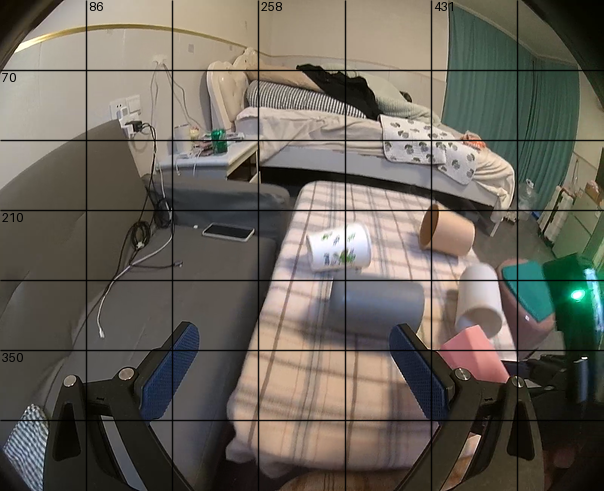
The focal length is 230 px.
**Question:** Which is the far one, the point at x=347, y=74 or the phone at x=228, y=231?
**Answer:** point at x=347, y=74

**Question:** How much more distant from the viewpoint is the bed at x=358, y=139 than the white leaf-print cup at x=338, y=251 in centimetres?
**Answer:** 89.5

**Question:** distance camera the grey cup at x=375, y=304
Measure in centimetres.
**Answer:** 22.4

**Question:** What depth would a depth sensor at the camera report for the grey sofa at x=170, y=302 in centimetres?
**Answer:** 53.0

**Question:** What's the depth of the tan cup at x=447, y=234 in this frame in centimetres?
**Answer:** 33.7

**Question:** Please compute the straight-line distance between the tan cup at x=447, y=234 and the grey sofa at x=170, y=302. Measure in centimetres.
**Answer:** 63.2

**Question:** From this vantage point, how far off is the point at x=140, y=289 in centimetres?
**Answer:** 55.1

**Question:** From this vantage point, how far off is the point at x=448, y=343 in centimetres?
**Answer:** 17.0

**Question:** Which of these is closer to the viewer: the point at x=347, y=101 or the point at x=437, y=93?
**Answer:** point at x=347, y=101

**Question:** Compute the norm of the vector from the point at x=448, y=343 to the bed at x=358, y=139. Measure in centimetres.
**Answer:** 131.7

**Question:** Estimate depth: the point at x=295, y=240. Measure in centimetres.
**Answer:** 39.9

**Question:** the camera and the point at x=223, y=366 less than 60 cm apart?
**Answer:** Yes

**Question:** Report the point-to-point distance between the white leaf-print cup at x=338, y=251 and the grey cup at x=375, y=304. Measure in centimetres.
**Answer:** 10.4

